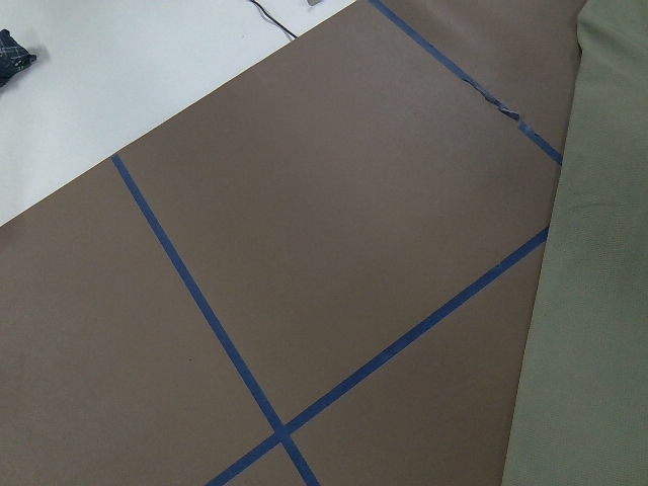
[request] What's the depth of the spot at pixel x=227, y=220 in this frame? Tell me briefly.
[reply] The distance between the lens and the spot at pixel x=227, y=220 is 53.6 cm.
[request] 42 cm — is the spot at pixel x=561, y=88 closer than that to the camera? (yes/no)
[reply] no
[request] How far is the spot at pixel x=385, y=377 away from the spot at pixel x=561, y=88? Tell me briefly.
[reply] Straight-line distance, the spot at pixel x=385, y=377 to the spot at pixel x=561, y=88: 38.8 cm.
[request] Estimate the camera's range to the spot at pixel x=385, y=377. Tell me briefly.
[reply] From where the picture was taken, the spot at pixel x=385, y=377 is about 44.6 cm away.
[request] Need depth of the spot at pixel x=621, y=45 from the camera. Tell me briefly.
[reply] Relative to the camera, the spot at pixel x=621, y=45 sits at a depth of 55.4 cm.
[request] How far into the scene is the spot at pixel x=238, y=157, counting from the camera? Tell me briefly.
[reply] The spot at pixel x=238, y=157 has a depth from the camera of 56.8 cm.
